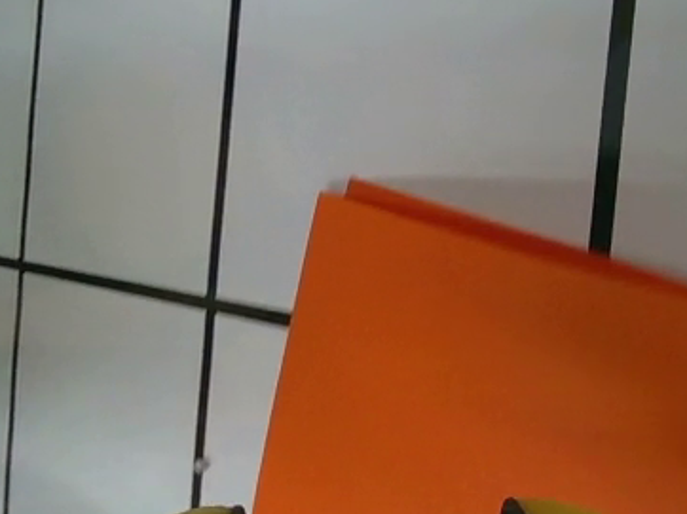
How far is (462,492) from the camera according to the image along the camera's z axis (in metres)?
0.14

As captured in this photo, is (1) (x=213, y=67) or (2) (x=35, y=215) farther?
(2) (x=35, y=215)

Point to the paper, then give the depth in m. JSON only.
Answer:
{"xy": [511, 446], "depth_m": 0.134}

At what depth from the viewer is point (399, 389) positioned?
0.15m

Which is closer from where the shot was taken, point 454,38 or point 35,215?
point 454,38

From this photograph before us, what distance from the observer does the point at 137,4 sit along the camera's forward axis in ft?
0.71

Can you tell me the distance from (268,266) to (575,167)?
7.8 cm

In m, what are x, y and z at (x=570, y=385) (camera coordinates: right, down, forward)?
(0.039, 0.022, 0.127)

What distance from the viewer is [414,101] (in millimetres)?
154

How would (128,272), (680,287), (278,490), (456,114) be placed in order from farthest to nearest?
(128,272)
(278,490)
(456,114)
(680,287)

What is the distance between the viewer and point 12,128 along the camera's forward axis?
264 mm

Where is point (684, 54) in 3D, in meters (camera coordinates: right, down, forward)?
(0.055, -0.033, 0.120)

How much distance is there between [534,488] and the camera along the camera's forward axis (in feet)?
0.43

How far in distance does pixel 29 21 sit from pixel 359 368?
18.2 cm

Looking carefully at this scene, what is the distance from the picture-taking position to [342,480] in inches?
6.35

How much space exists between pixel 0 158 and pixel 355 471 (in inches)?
7.26

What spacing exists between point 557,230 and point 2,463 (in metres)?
0.22

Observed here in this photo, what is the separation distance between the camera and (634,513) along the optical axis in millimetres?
120
